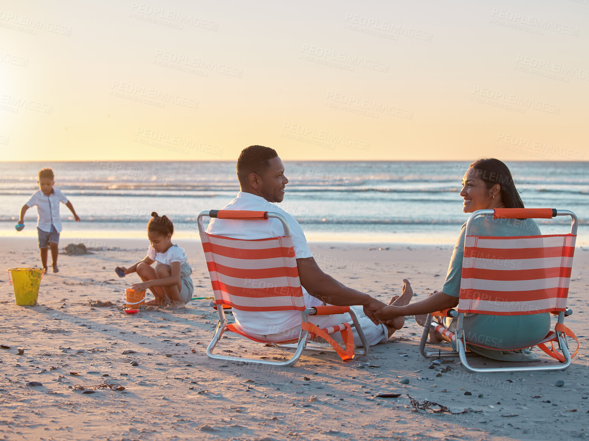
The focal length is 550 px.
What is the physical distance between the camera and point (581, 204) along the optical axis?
2224cm

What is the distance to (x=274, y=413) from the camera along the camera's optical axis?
9.73 feet

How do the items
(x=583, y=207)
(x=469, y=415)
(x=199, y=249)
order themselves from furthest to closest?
1. (x=583, y=207)
2. (x=199, y=249)
3. (x=469, y=415)

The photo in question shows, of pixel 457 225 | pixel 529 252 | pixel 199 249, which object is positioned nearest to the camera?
pixel 529 252

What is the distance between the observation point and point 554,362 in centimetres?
387

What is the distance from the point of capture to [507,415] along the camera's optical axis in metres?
2.90

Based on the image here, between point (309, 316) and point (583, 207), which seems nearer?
point (309, 316)

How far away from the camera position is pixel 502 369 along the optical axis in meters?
3.53

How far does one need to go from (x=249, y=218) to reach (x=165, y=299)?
281 centimetres

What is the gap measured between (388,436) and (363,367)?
1.19 m

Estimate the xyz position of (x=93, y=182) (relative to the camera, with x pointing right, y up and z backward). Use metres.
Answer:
(-13.40, 2.53, -36.93)

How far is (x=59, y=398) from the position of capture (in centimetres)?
320

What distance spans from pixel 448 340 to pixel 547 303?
0.93m

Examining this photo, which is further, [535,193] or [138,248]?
[535,193]

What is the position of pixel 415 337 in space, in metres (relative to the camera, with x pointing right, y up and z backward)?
(1.06, -1.03, -4.77)

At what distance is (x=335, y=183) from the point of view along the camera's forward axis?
34.1m

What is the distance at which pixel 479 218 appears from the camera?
3465mm

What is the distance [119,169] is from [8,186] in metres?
27.7

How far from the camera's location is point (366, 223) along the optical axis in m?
16.6

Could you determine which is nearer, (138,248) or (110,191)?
(138,248)

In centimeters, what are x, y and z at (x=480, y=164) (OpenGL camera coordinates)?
(125, 38, -365)

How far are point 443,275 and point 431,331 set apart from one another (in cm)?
337

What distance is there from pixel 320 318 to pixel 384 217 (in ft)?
47.9
